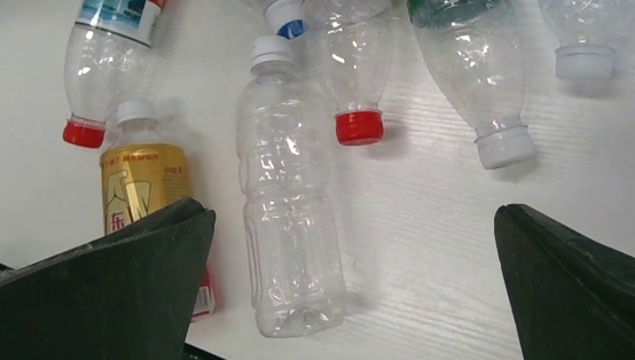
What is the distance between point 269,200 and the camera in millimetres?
334

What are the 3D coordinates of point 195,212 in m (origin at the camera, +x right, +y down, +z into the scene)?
(-0.033, 0.009, 0.141)

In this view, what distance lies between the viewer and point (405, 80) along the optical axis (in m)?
0.36

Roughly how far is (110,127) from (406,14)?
28.5cm

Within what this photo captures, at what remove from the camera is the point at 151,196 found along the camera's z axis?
0.38 m

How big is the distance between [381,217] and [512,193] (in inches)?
3.70

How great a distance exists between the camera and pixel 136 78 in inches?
18.08

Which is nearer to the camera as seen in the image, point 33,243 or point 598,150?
point 598,150

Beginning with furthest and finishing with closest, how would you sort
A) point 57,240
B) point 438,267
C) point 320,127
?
point 57,240 > point 320,127 > point 438,267

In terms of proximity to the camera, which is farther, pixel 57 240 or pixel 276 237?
pixel 57 240

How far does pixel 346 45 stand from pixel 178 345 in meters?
0.24

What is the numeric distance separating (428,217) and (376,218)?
0.04 m

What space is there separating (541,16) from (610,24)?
0.193 ft

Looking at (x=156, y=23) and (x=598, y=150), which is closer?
(x=598, y=150)

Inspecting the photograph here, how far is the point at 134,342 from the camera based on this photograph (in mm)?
107

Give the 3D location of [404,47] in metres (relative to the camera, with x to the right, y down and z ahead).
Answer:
(0.065, -0.098, 0.358)

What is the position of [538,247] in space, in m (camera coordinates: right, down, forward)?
(0.051, 0.016, 0.112)

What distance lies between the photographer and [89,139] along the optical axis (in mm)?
448

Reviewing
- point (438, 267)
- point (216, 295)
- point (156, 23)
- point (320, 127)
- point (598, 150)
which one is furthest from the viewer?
point (156, 23)

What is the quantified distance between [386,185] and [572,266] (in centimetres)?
26.6

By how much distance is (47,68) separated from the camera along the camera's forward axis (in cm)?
53.4

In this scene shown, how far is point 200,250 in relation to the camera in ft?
0.48

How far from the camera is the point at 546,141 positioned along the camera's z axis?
1.020ft
